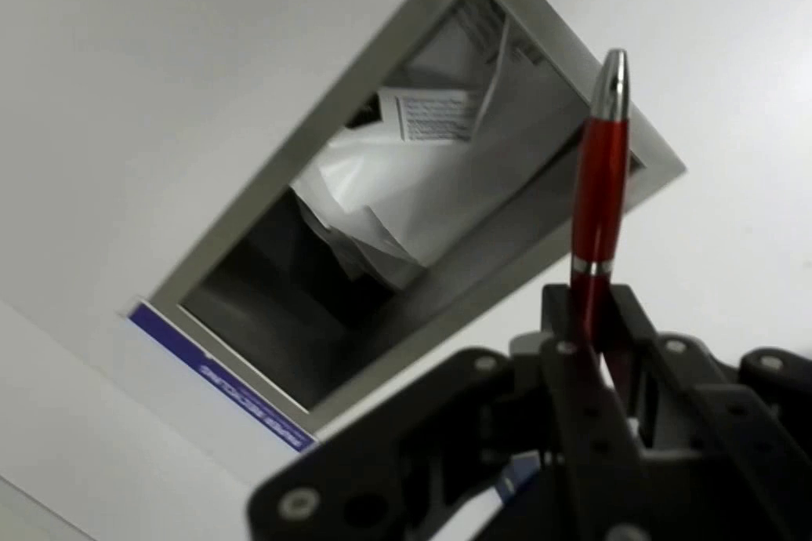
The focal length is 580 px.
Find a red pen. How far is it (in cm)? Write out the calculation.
Position in the image: (603, 163)
Opposite edges: (575, 192), (623, 198)
Size in pixels = sqrt((623 - 575)^2 + (198 - 192)^2) = 48 px
Actual size ≈ 1.2 cm
Depth = focal length * actual size / size in pixels = 580 * 1.2 / 48 = 14.5 cm
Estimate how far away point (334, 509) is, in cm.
8.3
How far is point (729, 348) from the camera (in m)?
0.35
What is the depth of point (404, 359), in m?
0.41
